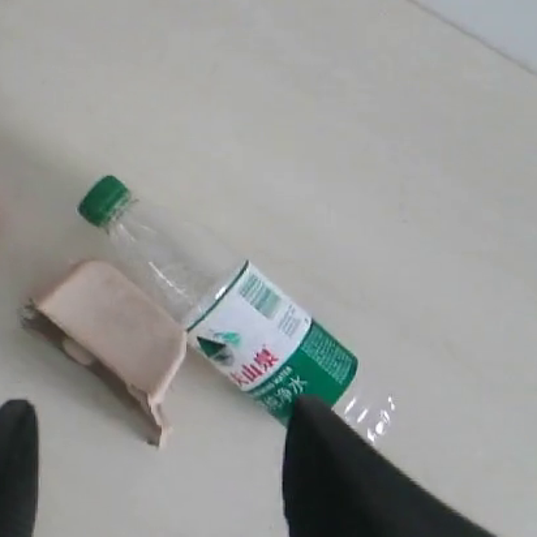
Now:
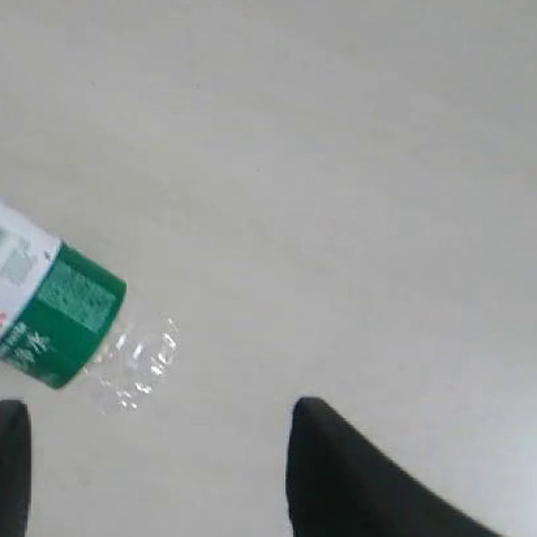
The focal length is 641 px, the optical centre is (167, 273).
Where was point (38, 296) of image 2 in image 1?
[302, 348]
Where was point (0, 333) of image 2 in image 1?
[271, 372]
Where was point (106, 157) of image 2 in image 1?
[332, 263]
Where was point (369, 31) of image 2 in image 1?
out of view
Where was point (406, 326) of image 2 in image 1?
out of view
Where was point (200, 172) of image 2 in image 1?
[402, 284]
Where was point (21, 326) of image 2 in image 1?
[287, 369]
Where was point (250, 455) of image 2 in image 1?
hidden
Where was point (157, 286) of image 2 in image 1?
[362, 368]
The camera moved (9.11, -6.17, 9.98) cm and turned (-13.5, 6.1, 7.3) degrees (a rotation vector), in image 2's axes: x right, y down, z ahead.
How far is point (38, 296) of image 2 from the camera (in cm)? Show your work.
Match in image 1: (302, 348)
Lens distortion: small
With the camera's turn undone = (302, 348) rotated by (13.5, -6.1, -7.3) degrees = (231, 183)
Parallax in x = 231 - 38 = 193 px
Pixels from centre = 231 - 167 = 64 px
Depth = (focal length · move right - pixels from centre · move ahead) / parallax = (641 · 9.11 - 64 · 9.98) / 193 = (5839.51 - 638.72) / 193 = 5200.79 / 193 = 26.9 cm
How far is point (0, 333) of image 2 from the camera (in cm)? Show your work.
Match in image 1: (271, 372)
Lens distortion: small
With the camera's turn undone = (271, 372) rotated by (13.5, -6.1, -7.3) degrees = (203, 211)
Parallax in x = 203 - 0 = 203 px
Pixels from centre = 203 - 167 = 36 px
Depth = (focal length · move right - pixels from centre · move ahead) / parallax = (641 · 9.11 - 36 · 9.98) / 203 = (5839.51 - 359.28) / 203 = 5480.23 / 203 = 27.0 cm
